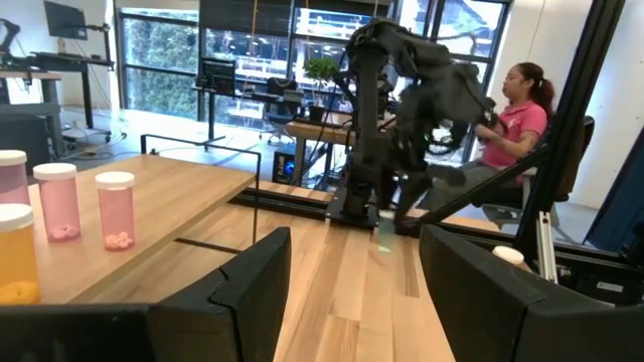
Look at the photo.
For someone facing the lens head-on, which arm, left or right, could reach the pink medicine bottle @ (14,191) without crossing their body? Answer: right
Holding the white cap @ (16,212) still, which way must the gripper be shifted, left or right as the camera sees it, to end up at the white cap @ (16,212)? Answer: left
